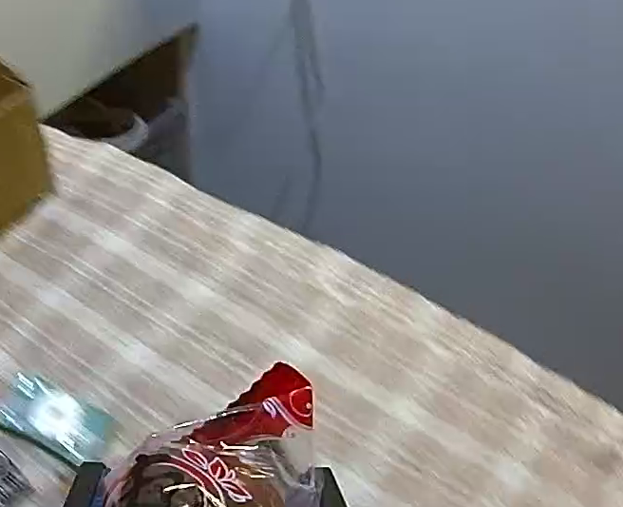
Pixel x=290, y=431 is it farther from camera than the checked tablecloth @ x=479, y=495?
No
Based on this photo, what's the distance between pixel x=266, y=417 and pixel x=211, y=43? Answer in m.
~0.707 m
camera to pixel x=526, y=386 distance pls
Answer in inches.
~9.3 in
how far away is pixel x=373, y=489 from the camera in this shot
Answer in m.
~0.197 m
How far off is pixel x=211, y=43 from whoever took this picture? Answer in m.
~0.732 m
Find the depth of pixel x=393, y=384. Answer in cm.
~22.9 cm
